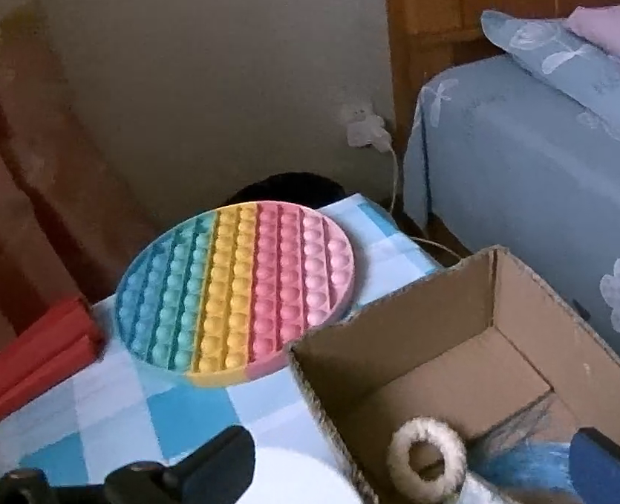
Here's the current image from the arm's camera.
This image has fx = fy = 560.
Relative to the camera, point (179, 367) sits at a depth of 0.355 m.
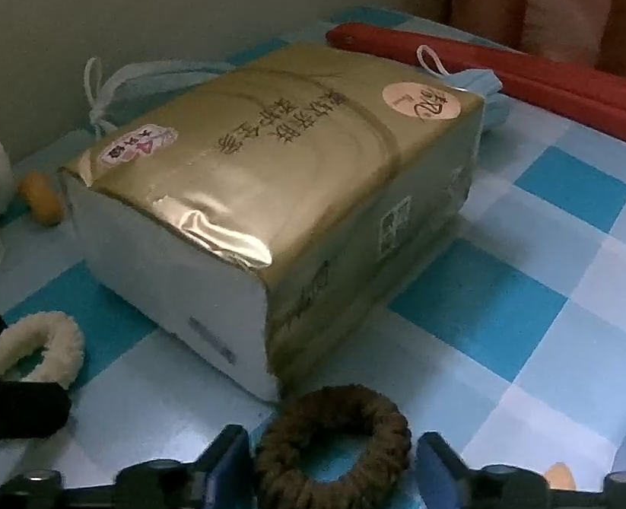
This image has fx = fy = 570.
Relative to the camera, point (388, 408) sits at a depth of 0.156 m.
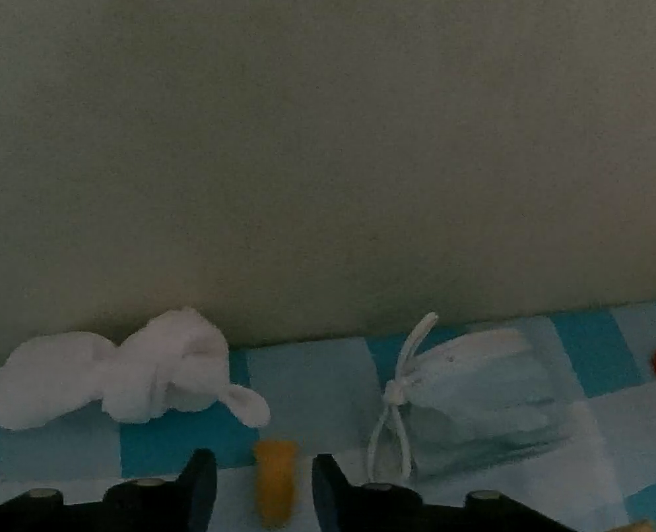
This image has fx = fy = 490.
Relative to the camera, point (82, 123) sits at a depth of 0.109 m.
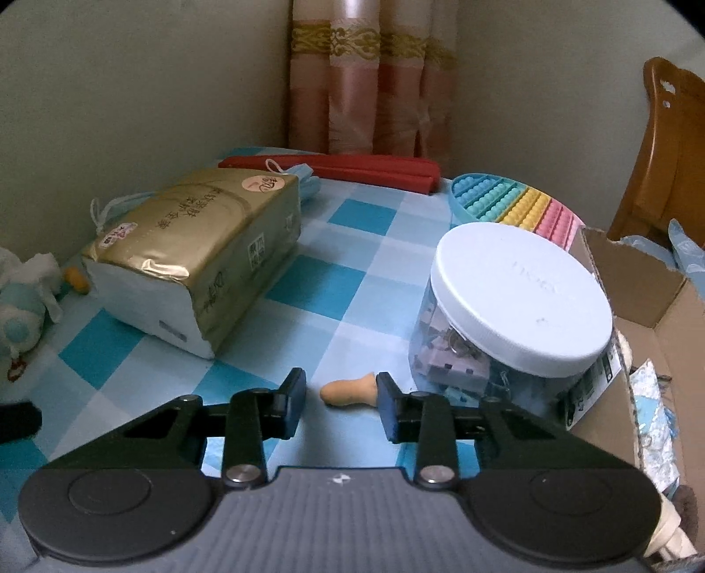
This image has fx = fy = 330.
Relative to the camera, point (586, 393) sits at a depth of 0.129 m.
